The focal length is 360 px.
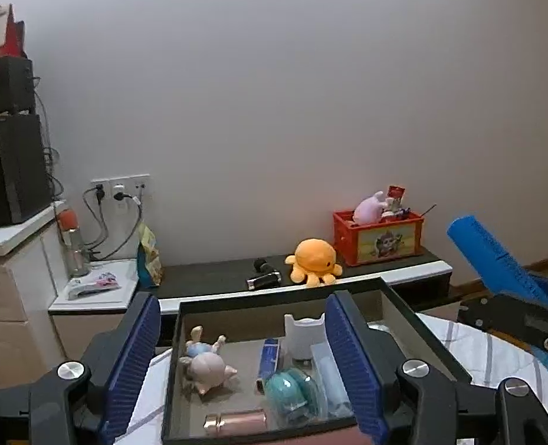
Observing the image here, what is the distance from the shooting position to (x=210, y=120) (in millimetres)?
1314

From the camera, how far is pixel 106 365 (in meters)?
0.074

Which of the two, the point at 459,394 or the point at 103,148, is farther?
the point at 103,148

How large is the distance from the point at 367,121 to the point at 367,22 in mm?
422

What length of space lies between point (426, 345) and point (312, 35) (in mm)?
1264

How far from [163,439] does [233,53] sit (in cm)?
129.8

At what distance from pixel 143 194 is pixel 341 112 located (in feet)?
2.786

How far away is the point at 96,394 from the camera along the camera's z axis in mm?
66

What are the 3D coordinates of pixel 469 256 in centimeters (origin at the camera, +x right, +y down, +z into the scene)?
(9.2, 1.7, 15.2)

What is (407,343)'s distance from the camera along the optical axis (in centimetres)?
40.4

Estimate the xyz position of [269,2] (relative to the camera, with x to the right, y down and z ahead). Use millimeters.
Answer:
(1, -846, 1218)

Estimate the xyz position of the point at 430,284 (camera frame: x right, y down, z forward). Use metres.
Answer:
(0.583, 0.232, 1.253)

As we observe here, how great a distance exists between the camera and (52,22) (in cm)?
108.2

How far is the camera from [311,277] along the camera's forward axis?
123.7 centimetres

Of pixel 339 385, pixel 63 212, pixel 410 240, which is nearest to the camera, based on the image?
pixel 339 385

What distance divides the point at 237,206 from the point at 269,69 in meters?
0.551

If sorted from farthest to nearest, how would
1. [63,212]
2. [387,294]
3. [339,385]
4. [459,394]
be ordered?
[63,212] > [387,294] > [339,385] > [459,394]

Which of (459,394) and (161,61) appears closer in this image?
(459,394)

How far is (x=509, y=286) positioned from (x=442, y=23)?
66.00 inches

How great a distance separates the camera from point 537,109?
1568 mm

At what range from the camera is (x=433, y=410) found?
6.6 cm

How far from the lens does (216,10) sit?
1.194 m

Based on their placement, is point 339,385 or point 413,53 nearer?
point 339,385
